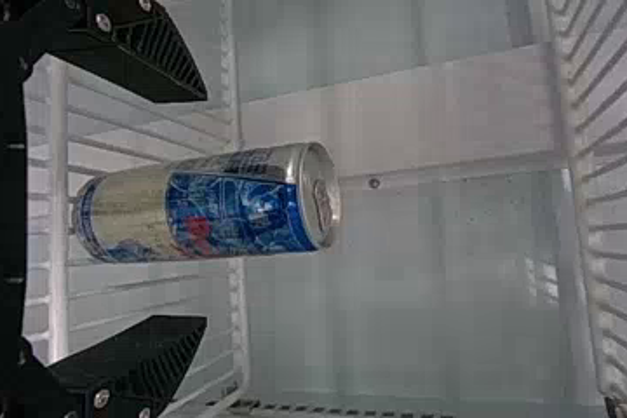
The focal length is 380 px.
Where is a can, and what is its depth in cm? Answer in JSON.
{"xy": [249, 202], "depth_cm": 16.4}
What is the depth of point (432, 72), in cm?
30.9
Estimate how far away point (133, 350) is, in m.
0.130
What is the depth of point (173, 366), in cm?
13.7
